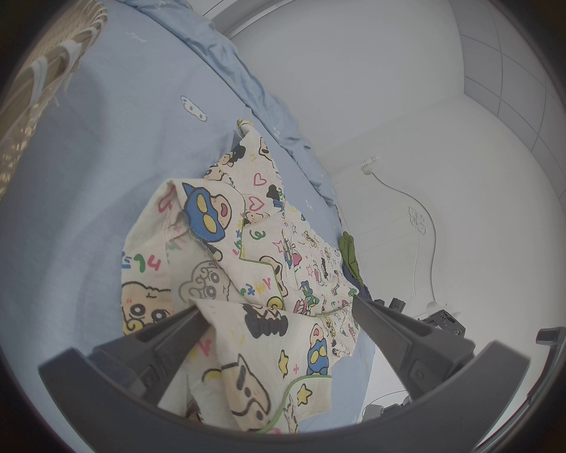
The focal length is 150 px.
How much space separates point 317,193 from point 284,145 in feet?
1.13

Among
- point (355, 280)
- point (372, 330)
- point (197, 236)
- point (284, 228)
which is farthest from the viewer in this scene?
point (355, 280)

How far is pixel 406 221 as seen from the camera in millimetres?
908

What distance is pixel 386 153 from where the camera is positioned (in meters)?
1.20

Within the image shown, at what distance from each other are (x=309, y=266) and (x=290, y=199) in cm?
16.9

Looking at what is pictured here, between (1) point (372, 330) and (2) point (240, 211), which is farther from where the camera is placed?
(2) point (240, 211)

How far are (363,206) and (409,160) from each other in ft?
2.08

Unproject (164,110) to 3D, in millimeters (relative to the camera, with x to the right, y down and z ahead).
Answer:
(-136, -134, 122)

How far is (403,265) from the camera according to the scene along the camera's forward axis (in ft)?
2.73

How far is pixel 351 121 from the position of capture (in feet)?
4.58

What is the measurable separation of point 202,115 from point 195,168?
11.7cm

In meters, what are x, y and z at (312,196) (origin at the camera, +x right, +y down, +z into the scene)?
(0.121, -0.120, 0.611)

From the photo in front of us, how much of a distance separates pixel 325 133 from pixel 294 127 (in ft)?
3.88

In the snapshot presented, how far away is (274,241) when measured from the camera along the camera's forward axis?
7.73 inches

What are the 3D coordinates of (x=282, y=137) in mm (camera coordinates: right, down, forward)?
(2, -322, 510)

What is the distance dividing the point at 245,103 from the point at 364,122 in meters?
1.66

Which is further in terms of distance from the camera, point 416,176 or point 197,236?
point 416,176

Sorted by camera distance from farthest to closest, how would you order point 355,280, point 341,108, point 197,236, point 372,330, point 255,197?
point 341,108 > point 355,280 > point 255,197 > point 197,236 > point 372,330

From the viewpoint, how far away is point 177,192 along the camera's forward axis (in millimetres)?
78

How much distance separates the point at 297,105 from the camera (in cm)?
124.9

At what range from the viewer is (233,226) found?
133mm

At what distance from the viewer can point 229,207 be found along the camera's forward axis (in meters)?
0.13

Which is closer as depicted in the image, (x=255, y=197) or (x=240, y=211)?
(x=240, y=211)
